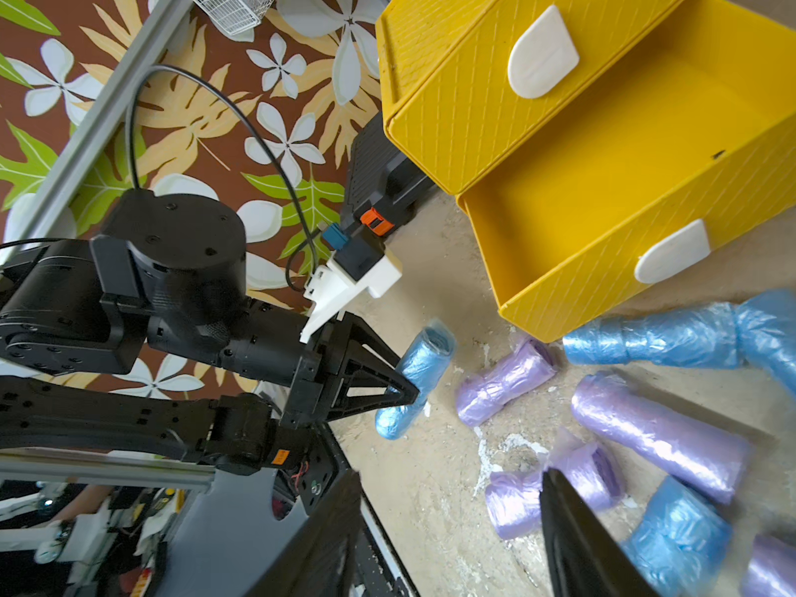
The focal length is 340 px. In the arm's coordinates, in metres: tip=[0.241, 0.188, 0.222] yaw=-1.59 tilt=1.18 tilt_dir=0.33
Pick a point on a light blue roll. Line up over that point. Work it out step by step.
Light blue roll: pixel (677, 546)
Spot straight below the gripper: (636, 518)
Error right in the picture ≈ 0.021 m
Error up in the picture ≈ -0.013 m
Picture right, in the arm's axes = (cos(yaw), sin(yaw)) = (cos(-1.59), sin(-1.59)) = (-0.019, -1.000)
Picture up, in the arm's axes = (-sin(yaw), cos(yaw)) = (1.000, -0.019)
Move = error right * picture right + error up * picture up = 0.021 * (-0.019, -1.000) + (-0.013) * (1.000, -0.019) = (-0.013, -0.021) m
Goal = tip + move = (0.241, 0.188) + (-0.013, -0.021) = (0.228, 0.167) m
Distance to move = sqrt((-0.013)^2 + (-0.021)^2) = 0.025 m
Lined up to begin with (within 0.02 m)? 0.025 >= 0.02, so no
